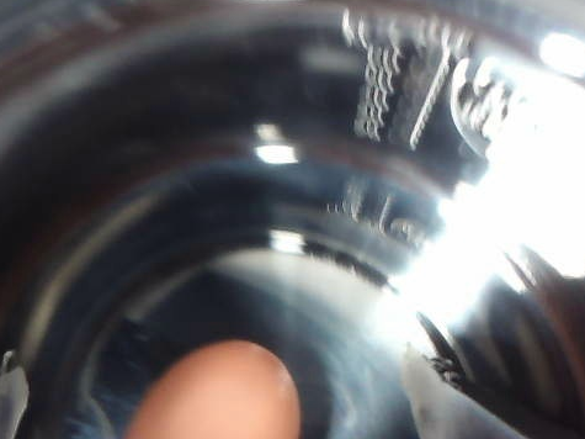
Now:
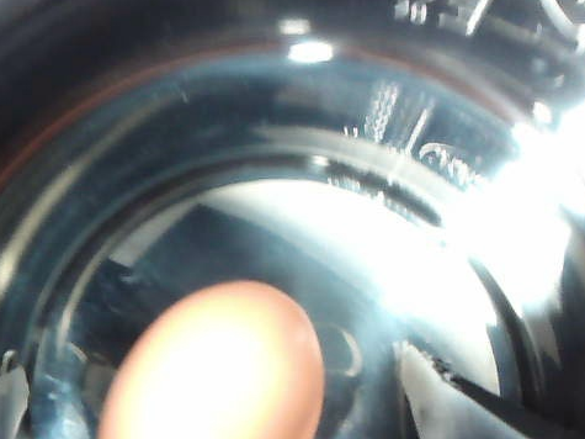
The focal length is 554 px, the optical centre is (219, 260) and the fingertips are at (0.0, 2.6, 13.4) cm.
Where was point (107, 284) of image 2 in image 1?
[122, 340]
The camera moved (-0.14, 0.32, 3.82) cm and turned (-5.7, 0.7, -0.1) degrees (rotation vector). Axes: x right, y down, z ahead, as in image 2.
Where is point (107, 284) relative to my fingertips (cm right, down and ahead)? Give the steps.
Same point in image 1: (122, 340)
Lens distortion: small, but the shift is too small to rely on once the turn is undone
Depth by eye ≈ 16.0 cm
Right of the camera = (x − centre x) × depth ÷ focal length = (107 − 219) × 16.0 ÷ 554 = -3.2 cm
Down from the camera = (y − centre y) × depth ÷ focal length = (284 − 260) × 16.0 ÷ 554 = 0.7 cm
Offset = (right, down, depth) − fingertips = (-3.2, 0.7, 16.0) − (0.0, 2.6, 13.4) = (-3.2, -1.9, 2.6) cm
Would the fingertips close on that exact spot? no
